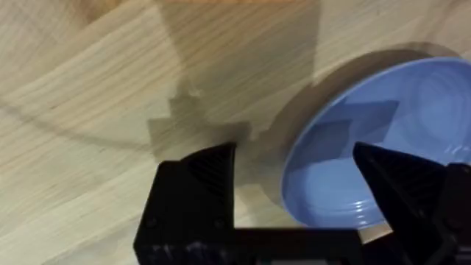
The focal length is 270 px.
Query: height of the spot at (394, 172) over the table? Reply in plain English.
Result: It's 7.7 centimetres up.
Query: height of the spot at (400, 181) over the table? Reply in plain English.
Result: It's 8.4 centimetres up.
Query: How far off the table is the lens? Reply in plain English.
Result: It's 15.9 centimetres up.
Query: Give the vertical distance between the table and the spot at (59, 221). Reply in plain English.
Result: It's 0.0 centimetres up.
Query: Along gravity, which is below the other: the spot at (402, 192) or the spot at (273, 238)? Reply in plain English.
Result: It's the spot at (402, 192).
